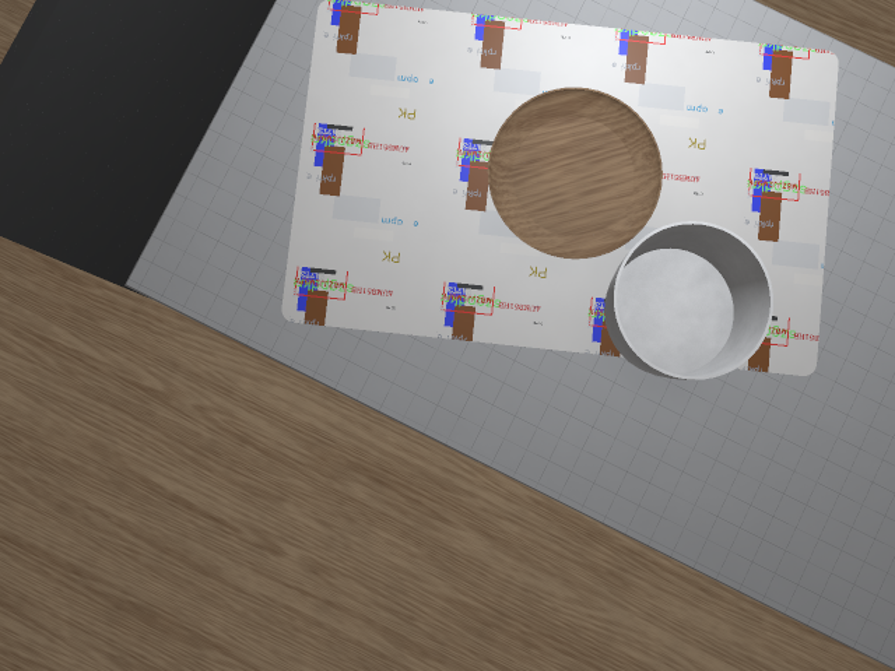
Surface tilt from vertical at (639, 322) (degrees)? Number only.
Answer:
90
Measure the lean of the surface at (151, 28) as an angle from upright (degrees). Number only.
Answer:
0
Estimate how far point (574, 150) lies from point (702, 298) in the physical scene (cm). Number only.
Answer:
22.4
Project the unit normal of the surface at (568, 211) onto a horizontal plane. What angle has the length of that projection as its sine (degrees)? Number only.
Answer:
0
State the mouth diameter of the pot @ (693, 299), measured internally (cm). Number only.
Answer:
15.8
